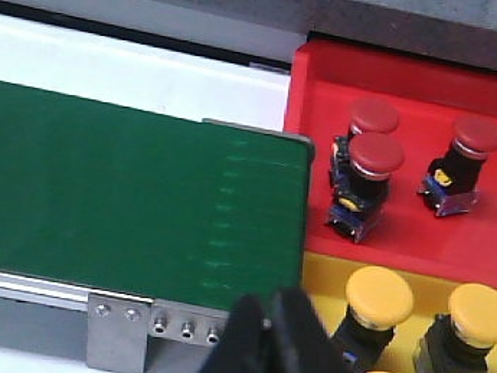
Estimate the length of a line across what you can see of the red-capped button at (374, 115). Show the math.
Actual size ≈ 3.5 cm
Edge pixels: (350, 115), (398, 115)
Size in pixels = 398 - 350 = 48 px
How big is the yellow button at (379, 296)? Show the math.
Actual size ≈ 3.7 cm
Edge pixels: (364, 266), (394, 325)
Size in pixels = sqrt((394 - 364)^2 + (325 - 266)^2) = 66 px
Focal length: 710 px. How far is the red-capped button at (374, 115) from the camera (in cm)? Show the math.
Distance = focal length * actual size / size in pixels = 710 * 3.5 / 48 = 51.8 cm
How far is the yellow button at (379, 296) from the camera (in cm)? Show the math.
Distance = focal length * actual size / size in pixels = 710 * 3.7 / 66 = 39.8 cm
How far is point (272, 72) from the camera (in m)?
0.67
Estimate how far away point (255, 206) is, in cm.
43.2
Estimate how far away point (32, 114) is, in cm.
45.6
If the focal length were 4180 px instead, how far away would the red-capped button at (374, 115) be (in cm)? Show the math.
Distance = focal length * actual size / size in pixels = 4180 * 3.5 / 48 = 304.8 cm
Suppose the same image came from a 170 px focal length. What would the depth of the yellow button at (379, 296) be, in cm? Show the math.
Distance = focal length * actual size / size in pixels = 170 * 3.7 / 66 = 9.5 cm
